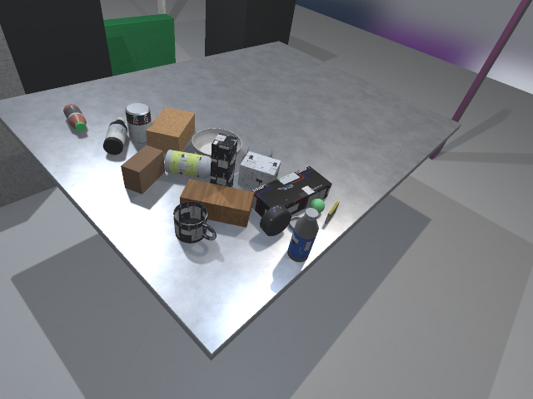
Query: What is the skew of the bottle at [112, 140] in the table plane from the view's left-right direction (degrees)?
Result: 81 deg
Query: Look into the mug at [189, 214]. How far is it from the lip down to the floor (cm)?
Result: 6.3 centimeters
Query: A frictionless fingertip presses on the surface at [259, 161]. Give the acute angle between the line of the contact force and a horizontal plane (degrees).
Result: 90 deg
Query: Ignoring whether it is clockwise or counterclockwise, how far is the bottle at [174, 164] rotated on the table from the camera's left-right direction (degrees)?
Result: 5 deg
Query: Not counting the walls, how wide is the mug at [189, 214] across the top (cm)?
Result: 7.9 centimeters
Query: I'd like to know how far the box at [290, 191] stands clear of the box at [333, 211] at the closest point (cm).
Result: 5.2 centimeters
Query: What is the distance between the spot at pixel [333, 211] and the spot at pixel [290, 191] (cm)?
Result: 13.5 centimeters
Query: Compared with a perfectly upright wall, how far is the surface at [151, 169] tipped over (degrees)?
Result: 0 deg
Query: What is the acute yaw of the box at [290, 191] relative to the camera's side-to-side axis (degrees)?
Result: 39 deg
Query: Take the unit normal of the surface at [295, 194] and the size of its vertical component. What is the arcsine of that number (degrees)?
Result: 90 deg
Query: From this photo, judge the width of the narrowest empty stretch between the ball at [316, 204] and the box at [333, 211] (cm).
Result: 2.1 centimeters
